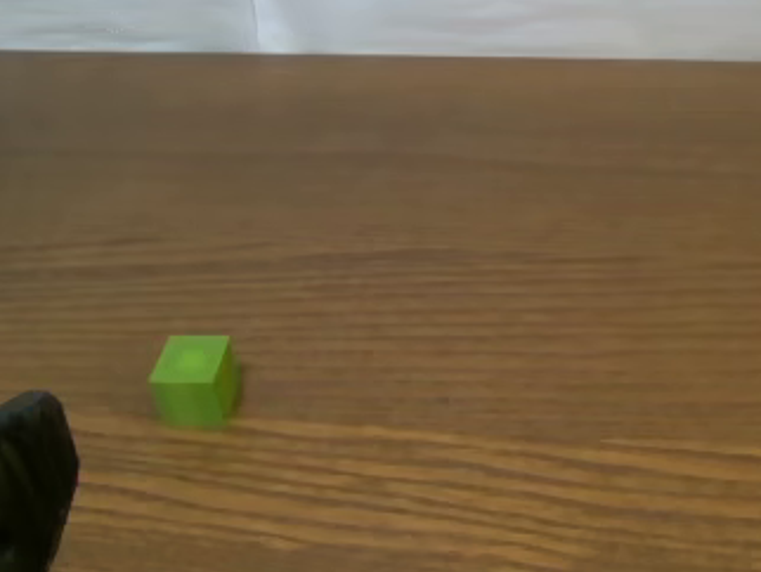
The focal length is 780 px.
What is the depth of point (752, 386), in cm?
32.7
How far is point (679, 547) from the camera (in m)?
0.266
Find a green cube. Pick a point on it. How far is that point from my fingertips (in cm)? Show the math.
Where the fingertips would meet: at (447, 439), depth ≈ 9.9 cm
Green cube: at (194, 379), depth ≈ 30.5 cm
Ahead = object depth - fingertip depth = 30.5 - 9.9 = 20.6 cm
Right of the fingertips ≈ -9.9 cm
Down from the fingertips ≈ 4.0 cm
Distance = √(ahead² + right² + down²) = √(20.6² + (-9.9)² + 4.0²) = 23.2 cm
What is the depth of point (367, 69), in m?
0.620
